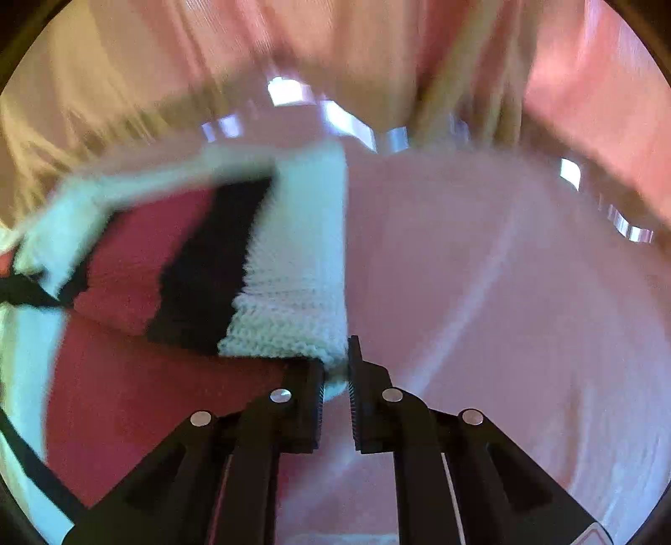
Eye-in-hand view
[request] Determine whether the point at [271, 322] or the point at [468, 308] is closer to the camera. Answer in JSON.
[reply] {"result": "point at [271, 322]"}
[request] What distance is the point at [152, 425] from the camera at? Use cm. Answer in JSON.
[reply] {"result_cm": 10.1}
[request] Looking at this photo, what's the depth of the point at [163, 301]? Use cm. Answer in JSON.
[reply] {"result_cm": 12.6}
[request] If you stretched a string from the point at [516, 91] straight to the point at [203, 172], how long would it be? Use cm. Answer in JSON.
[reply] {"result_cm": 34.7}
[request] What's the camera depth reading for the point at [532, 286]? Use cm. Answer in JSON.
[reply] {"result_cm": 16.2}
[request] Estimate the real-world distance between the point at [163, 301] and the point at [152, 425]. Use cm. Answer in JSON.
[reply] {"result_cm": 7.3}
